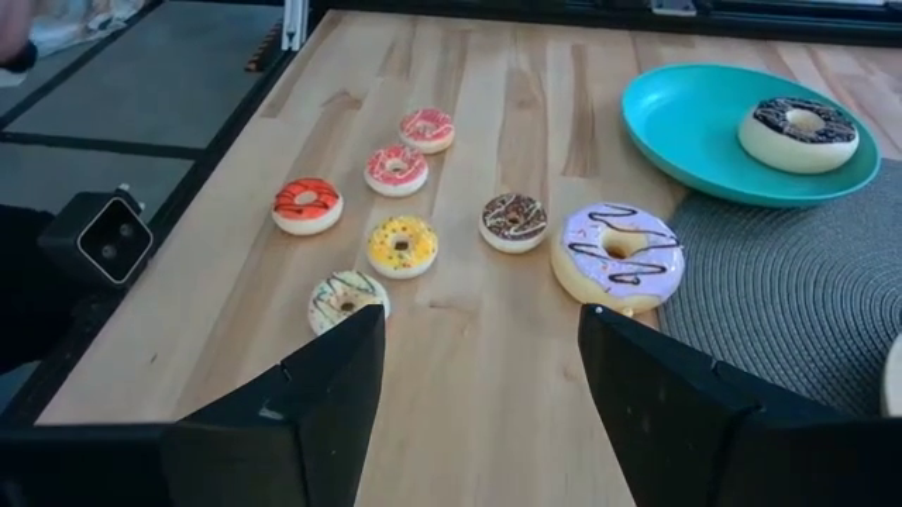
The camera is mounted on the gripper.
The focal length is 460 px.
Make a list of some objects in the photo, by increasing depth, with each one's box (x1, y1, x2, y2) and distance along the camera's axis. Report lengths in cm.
1. black camera: [38, 184, 154, 287], 27.3 cm
2. white donut: [309, 270, 390, 337], 27.7 cm
3. white donut: [551, 203, 685, 317], 28.8 cm
4. gray woven placemat: [660, 161, 902, 415], 29.9 cm
5. yellow donut: [368, 215, 438, 279], 31.3 cm
6. white donut: [479, 193, 548, 254], 31.9 cm
7. white donut: [271, 177, 344, 235], 32.5 cm
8. white donut: [365, 145, 428, 197], 35.7 cm
9. white donut: [739, 97, 860, 175], 35.8 cm
10. black frosted donut: [753, 97, 857, 144], 37.7 cm
11. white donut: [400, 108, 455, 155], 38.6 cm
12. teal plate: [622, 65, 881, 207], 42.4 cm

